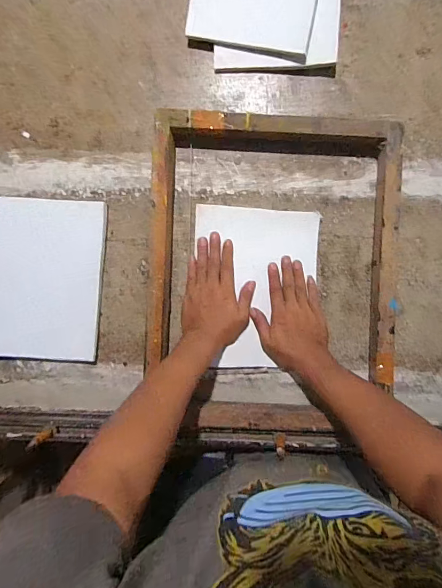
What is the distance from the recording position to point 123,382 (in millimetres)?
655

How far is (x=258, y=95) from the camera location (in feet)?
1.890

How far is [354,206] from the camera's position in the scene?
0.583 m

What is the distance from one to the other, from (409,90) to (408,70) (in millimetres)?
34

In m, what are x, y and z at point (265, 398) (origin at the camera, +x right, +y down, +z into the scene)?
(0.082, 0.175, 0.633)

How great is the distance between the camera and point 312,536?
0.281m

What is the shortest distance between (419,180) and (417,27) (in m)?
0.262

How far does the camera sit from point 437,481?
37.5 cm

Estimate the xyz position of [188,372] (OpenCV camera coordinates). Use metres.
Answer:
(-0.040, 0.105, 0.519)

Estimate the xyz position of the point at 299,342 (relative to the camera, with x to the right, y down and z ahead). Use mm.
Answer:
(129, 75, 573)

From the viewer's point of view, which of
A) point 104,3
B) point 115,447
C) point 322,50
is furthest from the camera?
point 104,3

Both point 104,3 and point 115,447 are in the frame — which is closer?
point 115,447

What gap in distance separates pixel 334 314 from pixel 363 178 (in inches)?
9.51

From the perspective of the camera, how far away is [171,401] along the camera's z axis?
48.2cm

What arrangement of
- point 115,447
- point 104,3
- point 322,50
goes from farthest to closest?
point 104,3 → point 322,50 → point 115,447

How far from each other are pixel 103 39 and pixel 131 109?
124mm

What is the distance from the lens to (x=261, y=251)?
596 mm

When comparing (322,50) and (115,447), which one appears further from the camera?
(322,50)

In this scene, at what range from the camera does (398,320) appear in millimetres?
595

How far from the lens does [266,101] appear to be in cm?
57.6

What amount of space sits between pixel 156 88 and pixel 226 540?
24.85 inches

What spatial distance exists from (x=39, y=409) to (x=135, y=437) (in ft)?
1.041
